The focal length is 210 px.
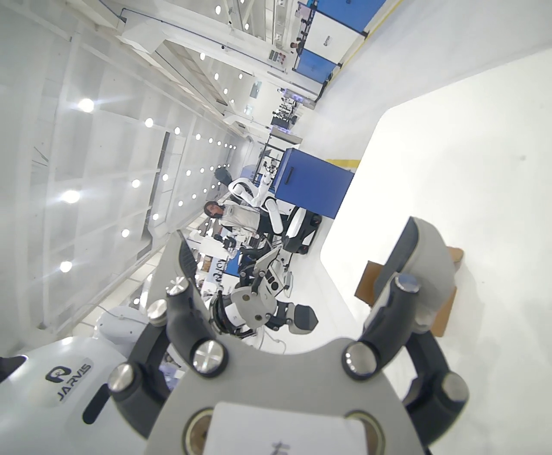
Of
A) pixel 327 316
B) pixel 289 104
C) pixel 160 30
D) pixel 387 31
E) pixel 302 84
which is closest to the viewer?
pixel 327 316

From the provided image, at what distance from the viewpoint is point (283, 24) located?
5020 millimetres

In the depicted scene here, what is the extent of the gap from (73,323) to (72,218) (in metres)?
2.295

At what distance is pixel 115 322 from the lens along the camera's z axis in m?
0.491

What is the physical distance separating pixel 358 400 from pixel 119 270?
267.89 inches

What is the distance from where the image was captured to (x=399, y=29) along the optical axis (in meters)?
2.639

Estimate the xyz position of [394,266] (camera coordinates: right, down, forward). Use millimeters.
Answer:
(44, 19, 83)

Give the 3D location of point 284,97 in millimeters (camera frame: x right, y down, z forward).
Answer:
(9, -3717, 6204)

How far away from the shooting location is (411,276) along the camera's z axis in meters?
0.071

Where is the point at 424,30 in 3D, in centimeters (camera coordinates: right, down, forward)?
(142.6, -195.6, 201.6)

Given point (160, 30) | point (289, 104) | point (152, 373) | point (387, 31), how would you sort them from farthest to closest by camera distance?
1. point (289, 104)
2. point (160, 30)
3. point (387, 31)
4. point (152, 373)

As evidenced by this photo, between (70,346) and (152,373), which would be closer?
(152,373)

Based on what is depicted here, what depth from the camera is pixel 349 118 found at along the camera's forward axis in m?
3.180

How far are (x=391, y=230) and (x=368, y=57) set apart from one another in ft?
13.771

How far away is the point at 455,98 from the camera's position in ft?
1.431

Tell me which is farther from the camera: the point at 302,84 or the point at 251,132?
the point at 251,132

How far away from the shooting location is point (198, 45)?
4216mm

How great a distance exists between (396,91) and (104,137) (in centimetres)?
494.2

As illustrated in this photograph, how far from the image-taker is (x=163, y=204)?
5.975 m

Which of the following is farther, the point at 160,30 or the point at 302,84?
the point at 302,84

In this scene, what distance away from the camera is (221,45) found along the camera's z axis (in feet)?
14.382

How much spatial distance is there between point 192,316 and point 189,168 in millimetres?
7260

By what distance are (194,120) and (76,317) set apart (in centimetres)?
586.2
